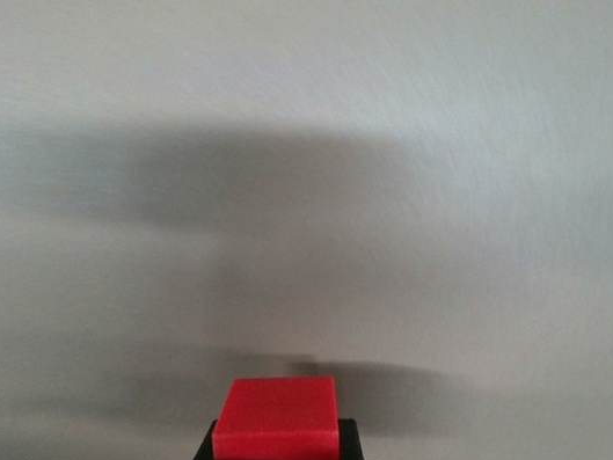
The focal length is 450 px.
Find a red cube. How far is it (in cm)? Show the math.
Pixel: (276, 433)
Endpoints: (214, 459), (339, 454)
Span in the image = sqrt((339 - 214)^2 + (459 - 454)^2) = 125 px
Physical span: about 3.3 cm
Depth = focal length * physical span / span in the image = 450 * 3.3 / 125 = 11.9 cm
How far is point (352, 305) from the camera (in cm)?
16.5
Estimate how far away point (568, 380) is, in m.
0.17
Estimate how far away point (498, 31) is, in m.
0.14
